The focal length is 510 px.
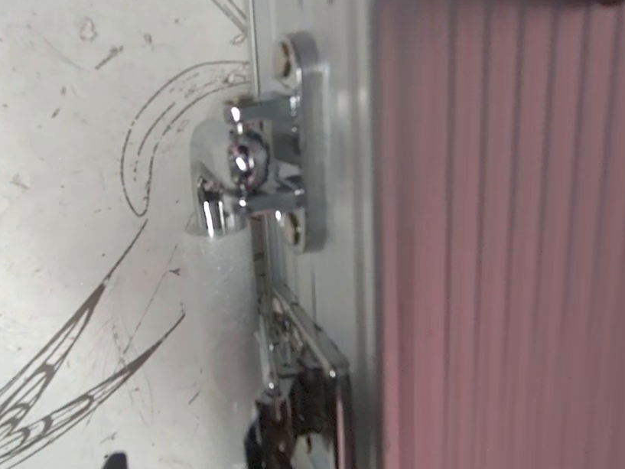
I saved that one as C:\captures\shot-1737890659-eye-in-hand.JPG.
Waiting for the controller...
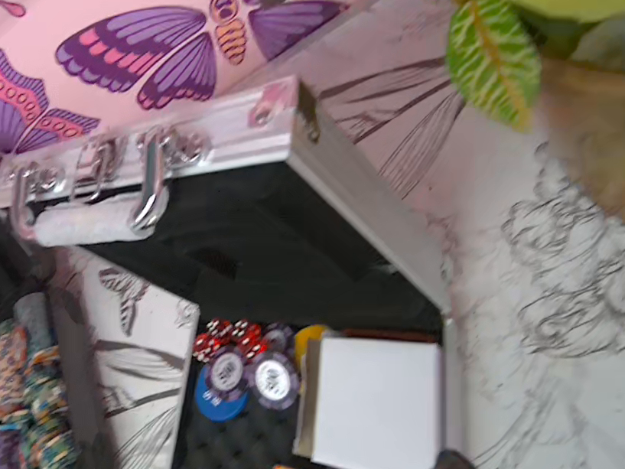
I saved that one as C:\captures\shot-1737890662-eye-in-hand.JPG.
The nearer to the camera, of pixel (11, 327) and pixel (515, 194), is pixel (515, 194).
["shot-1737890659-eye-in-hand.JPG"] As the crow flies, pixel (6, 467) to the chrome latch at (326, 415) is 9cm.
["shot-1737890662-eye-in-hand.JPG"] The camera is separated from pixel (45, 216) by 22cm.
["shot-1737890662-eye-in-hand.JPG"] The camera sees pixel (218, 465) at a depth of 39cm.
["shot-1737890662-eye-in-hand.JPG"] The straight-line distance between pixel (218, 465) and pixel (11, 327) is 28cm.
